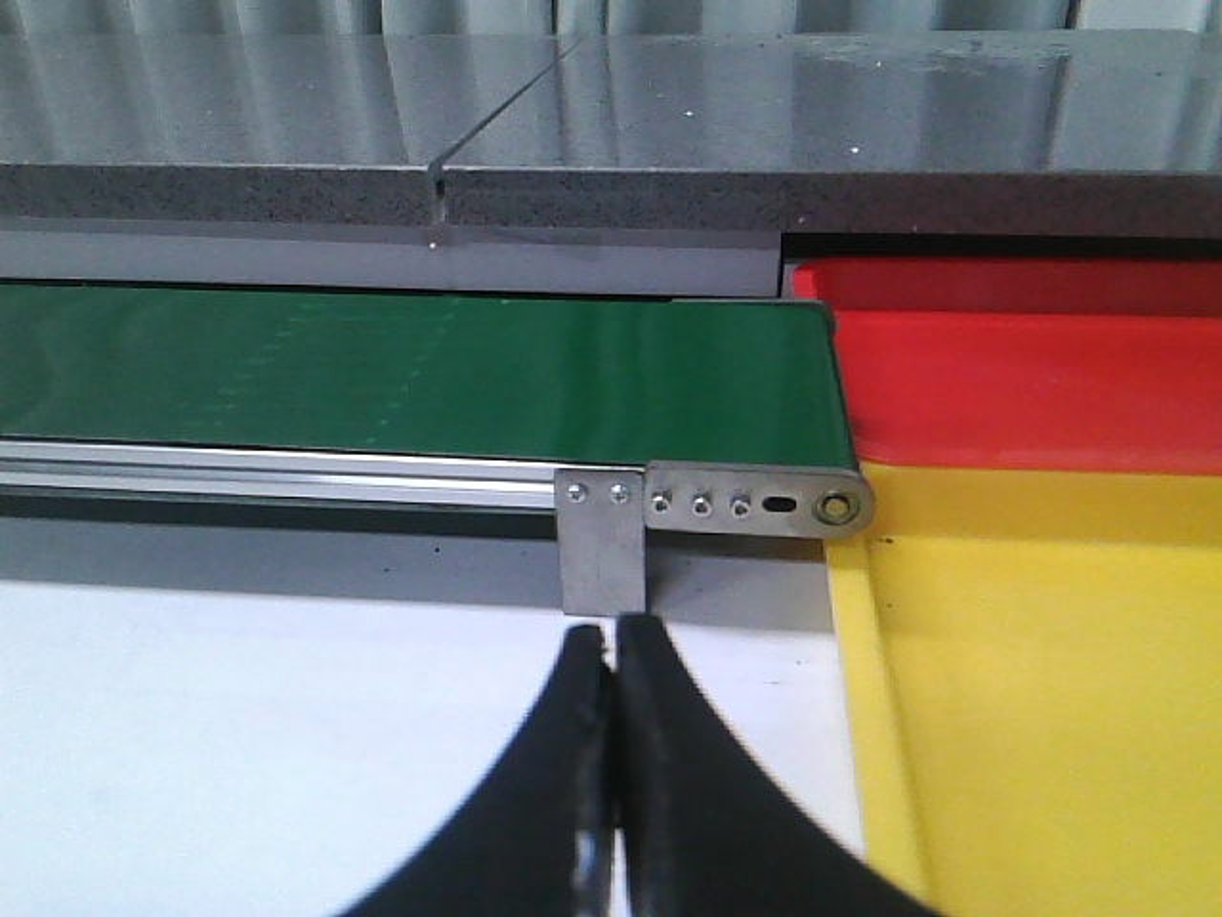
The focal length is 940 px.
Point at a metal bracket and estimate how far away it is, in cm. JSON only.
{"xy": [600, 505], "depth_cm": 34.5}
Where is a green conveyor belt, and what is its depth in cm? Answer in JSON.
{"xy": [482, 377], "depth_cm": 40.3}
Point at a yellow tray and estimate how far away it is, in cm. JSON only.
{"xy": [1028, 616], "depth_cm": 36.2}
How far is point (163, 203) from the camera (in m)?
0.635
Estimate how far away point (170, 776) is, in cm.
31.4
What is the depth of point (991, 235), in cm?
58.3
